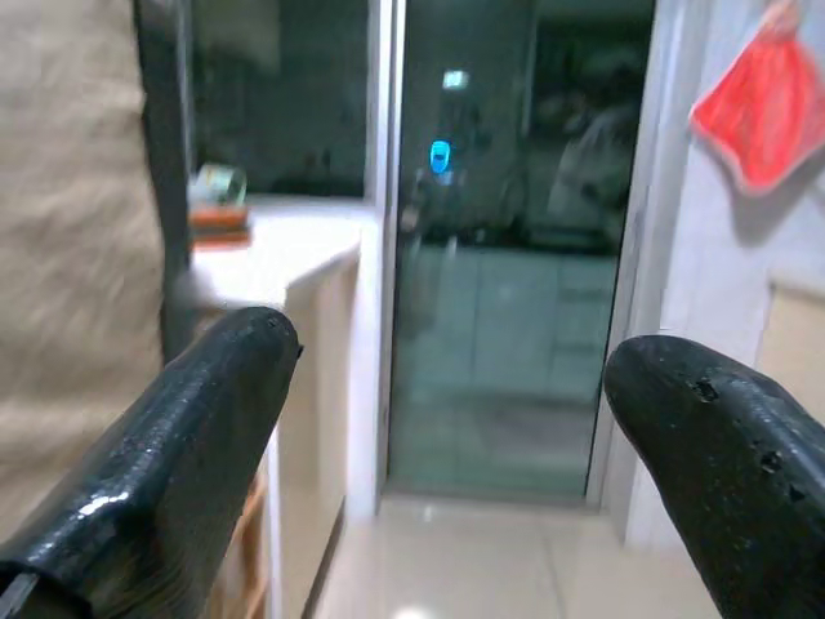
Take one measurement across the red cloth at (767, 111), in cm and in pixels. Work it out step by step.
Physical size ≈ 20.5 cm
Edge pixels: (732, 66), (805, 158)
Apparent size = √((805 − 732)² + (158 − 66)²) = 117 px
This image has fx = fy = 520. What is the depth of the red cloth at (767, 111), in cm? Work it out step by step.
Distance from the camera = focal length × physical size ÷ apparent size = 520 × 20.5 ÷ 117 = 91.1 cm
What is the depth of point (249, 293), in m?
0.722
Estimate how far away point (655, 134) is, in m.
1.043
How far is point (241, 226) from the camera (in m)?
1.028
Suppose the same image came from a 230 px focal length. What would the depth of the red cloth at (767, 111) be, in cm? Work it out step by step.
Distance from the camera = focal length × physical size ÷ apparent size = 230 × 20.5 ÷ 117 = 40.3 cm
